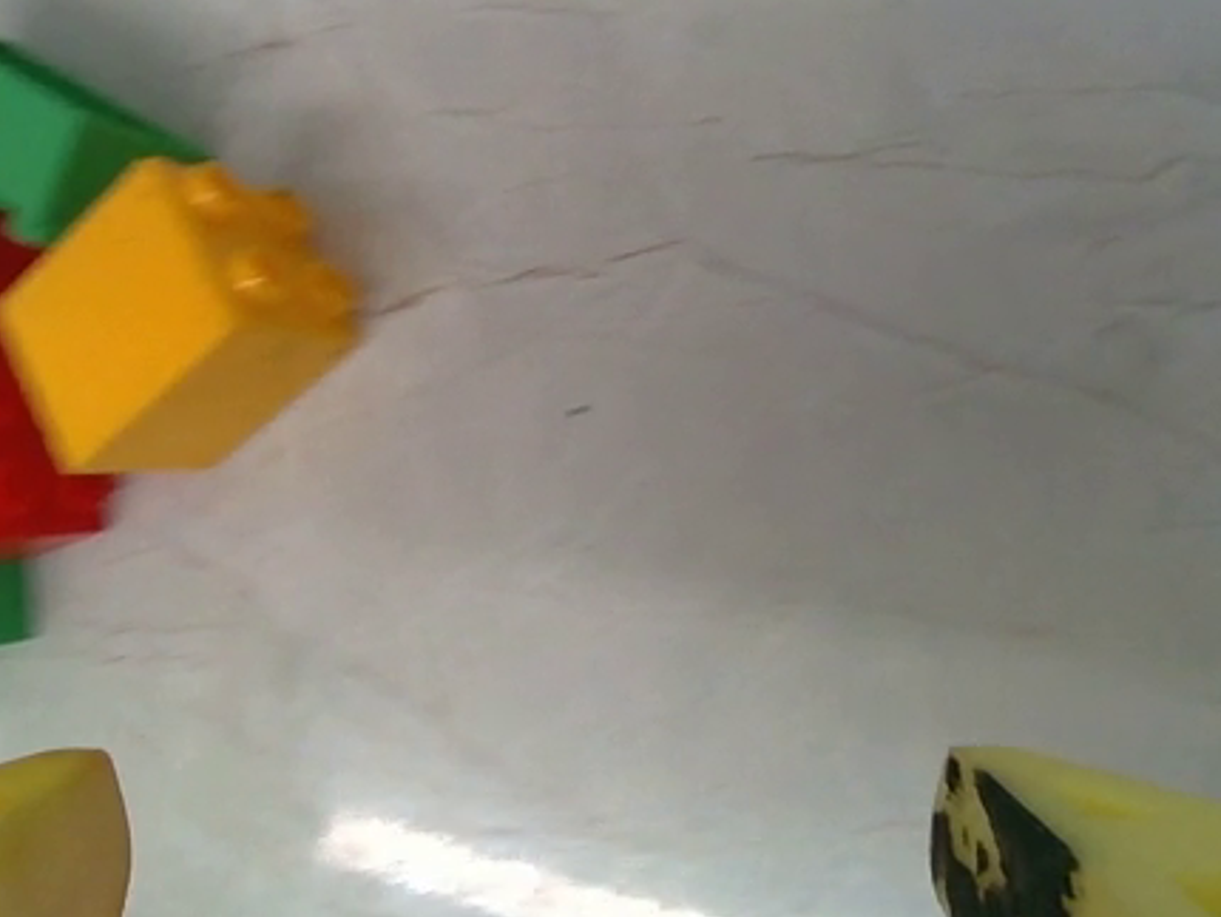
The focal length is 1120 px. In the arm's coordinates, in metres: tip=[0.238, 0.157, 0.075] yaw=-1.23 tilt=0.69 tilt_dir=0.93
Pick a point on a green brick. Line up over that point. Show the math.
Green brick: at (32, 143)
Spot straight below the gripper: (730, 684)
Gap right in the picture ~ -0.100 m
Gap up in the picture ~ 0.082 m
Picture right, in the arm's axes = (cos(yaw), sin(yaw)) = (cos(-1.23), sin(-1.23)) = (0.334, -0.942)
Picture up, in the arm's axes = (-sin(yaw), cos(yaw)) = (0.942, 0.334)
Move = gap right * picture right + gap up * picture up = -0.100 * (0.334, -0.942) + 0.082 * (0.942, 0.334) = (0.044, 0.122) m
Goal = tip + move = (0.238, 0.157) + (0.044, 0.122) = (0.282, 0.279) m
Distance to move = sqrt(0.044**2 + 0.122**2) = 0.130 m
Lined up before moving (within 0.02 m)? 0.130 >= 0.02, so no
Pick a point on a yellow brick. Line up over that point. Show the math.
Yellow brick: at (185, 310)
Spot straight below the gripper: (730, 684)
Gap right in the picture ~ -0.069 m
Gap up in the picture ~ 0.053 m
Picture right, in the arm's axes = (cos(yaw), sin(yaw)) = (cos(-1.23), sin(-1.23)) = (0.334, -0.942)
Picture up, in the arm's axes = (-sin(yaw), cos(yaw)) = (0.942, 0.334)
Move = gap right * picture right + gap up * picture up = -0.069 * (0.334, -0.942) + 0.053 * (0.942, 0.334) = (0.027, 0.083) m
Goal = tip + move = (0.238, 0.157) + (0.027, 0.083) = (0.265, 0.240) m
Distance to move = sqrt(0.027**2 + 0.083**2) = 0.087 m
Lined up before moving (within 0.02 m)? 0.087 >= 0.02, so no
